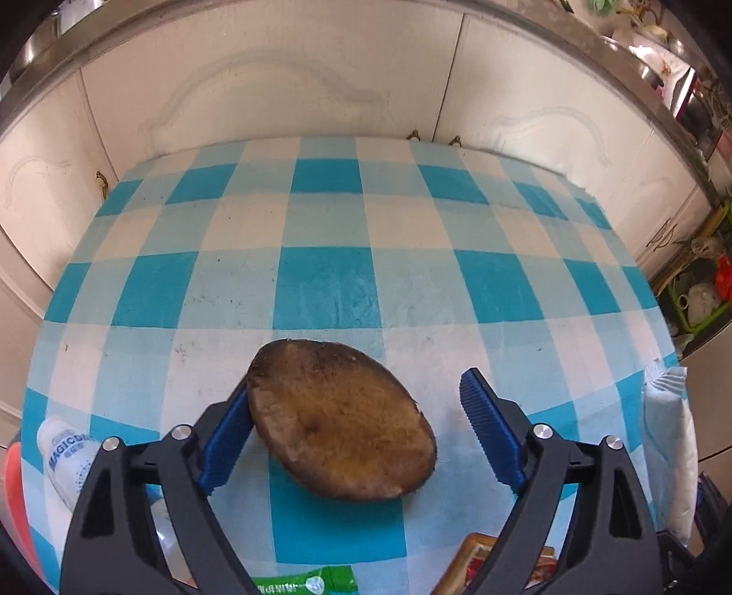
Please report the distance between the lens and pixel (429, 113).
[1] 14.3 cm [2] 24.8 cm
[2]
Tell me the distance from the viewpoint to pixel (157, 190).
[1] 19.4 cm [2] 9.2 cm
[1]
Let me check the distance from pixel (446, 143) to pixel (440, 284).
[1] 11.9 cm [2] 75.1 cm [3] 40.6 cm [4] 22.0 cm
[4]
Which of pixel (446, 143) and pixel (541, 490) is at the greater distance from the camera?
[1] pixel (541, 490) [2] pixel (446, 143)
[2]
